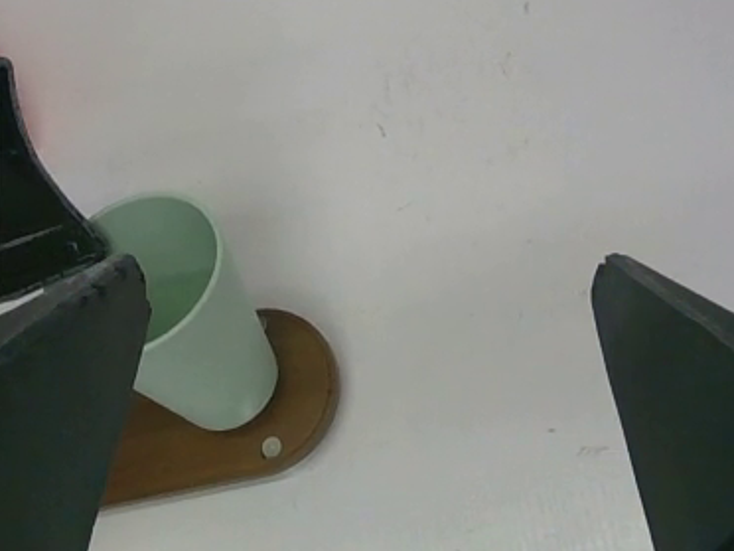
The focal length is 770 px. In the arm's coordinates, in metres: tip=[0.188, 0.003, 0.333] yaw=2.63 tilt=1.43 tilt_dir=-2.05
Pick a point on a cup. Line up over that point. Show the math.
Cup: at (210, 368)
Spot straight below the gripper: (497, 512)
Offset right in the picture ≈ -0.125 m
Offset up in the picture ≈ 0.051 m
Picture right, in the arm's axes = (cos(yaw), sin(yaw)) = (cos(2.63), sin(2.63)) = (-0.872, 0.490)
Picture up, in the arm's axes = (-sin(yaw), cos(yaw)) = (-0.490, -0.872)
Move = offset right × picture right + offset up × picture up = -0.125 × (-0.872, 0.490) + 0.051 × (-0.490, -0.872) = (0.084, -0.106) m
New position = tip + move = (0.188, 0.003) + (0.084, -0.106) = (0.272, -0.103) m
Distance to move = √(0.084² + (-0.106)²) = 0.135 m
Lined up before the move (within 0.02 m)? 0.135 ≥ 0.02, so no
